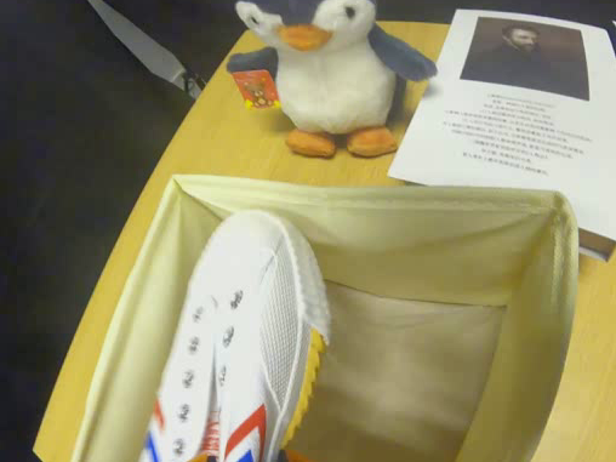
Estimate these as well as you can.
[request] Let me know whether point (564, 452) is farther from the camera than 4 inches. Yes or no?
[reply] Yes.
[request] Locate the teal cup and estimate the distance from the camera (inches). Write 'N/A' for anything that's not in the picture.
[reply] N/A
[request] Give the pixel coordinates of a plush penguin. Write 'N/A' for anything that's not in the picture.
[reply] (325, 53)
